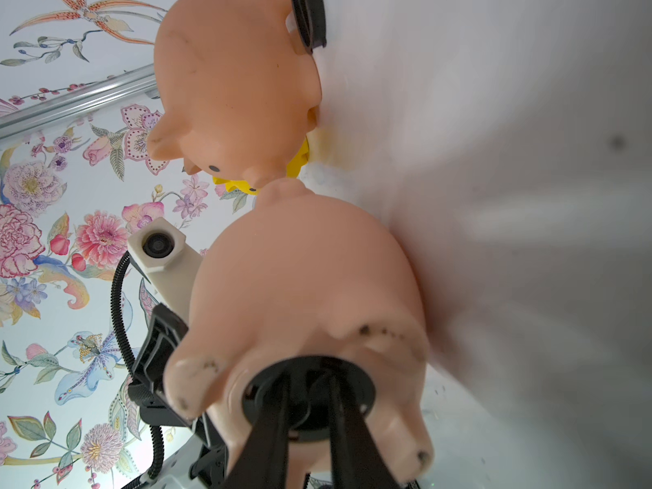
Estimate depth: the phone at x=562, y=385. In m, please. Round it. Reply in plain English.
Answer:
I don't see a phone.
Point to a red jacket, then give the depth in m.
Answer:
No red jacket in view, so I can't say.
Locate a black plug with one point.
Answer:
x=263, y=386
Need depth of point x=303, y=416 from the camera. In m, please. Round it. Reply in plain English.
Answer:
Approximately 0.09 m.
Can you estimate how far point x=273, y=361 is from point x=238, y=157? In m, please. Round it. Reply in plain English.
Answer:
I'd say 0.12 m.
